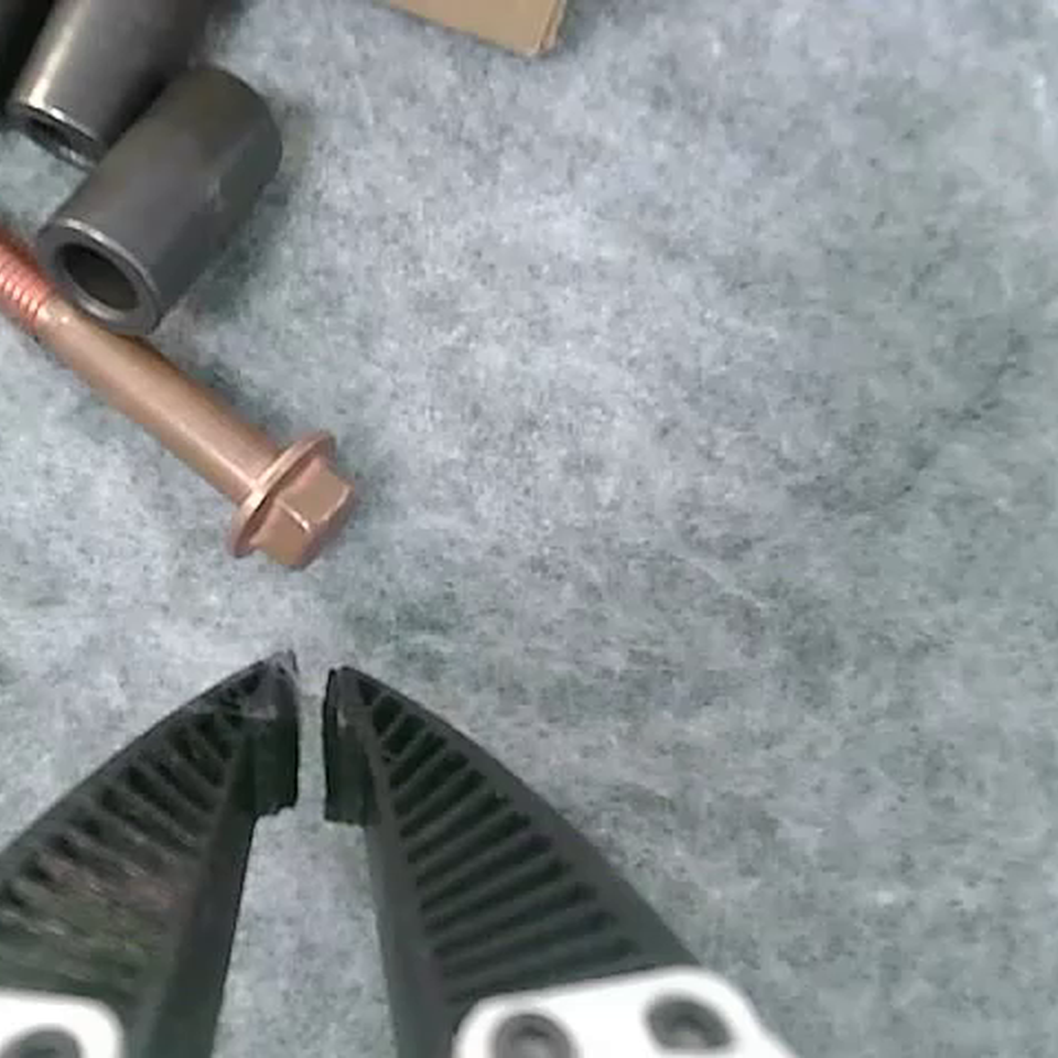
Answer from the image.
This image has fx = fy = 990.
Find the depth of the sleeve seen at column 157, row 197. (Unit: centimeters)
12.4
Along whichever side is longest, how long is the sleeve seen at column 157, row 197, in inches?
1.4
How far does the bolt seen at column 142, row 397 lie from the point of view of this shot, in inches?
5.2
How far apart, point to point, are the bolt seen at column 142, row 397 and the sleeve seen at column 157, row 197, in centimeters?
2.5
